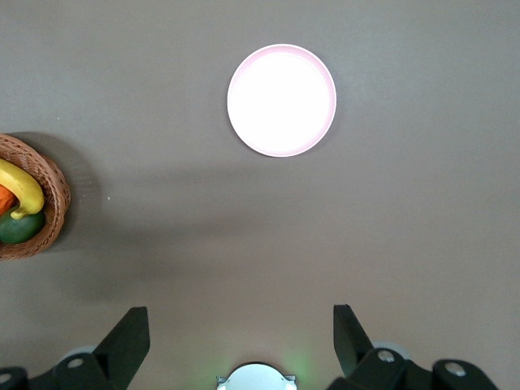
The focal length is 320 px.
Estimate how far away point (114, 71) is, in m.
0.579
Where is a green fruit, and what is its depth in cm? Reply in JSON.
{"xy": [15, 231], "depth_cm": 58.2}
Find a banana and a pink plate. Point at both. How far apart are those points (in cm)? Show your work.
Banana: pixel (15, 179), depth: about 54.1 cm
Pink plate: pixel (282, 91), depth: about 57.4 cm
Gap in the image plane: about 49.4 cm
Depth gap = 57.4 - 54.1 = 3.3 cm
Distance = sqrt(gap in the image plane^2 + depth gap^2) = sqrt(49.4^2 + 3.3^2) = 49.5 cm
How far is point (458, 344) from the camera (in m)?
0.705
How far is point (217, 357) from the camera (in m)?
0.728
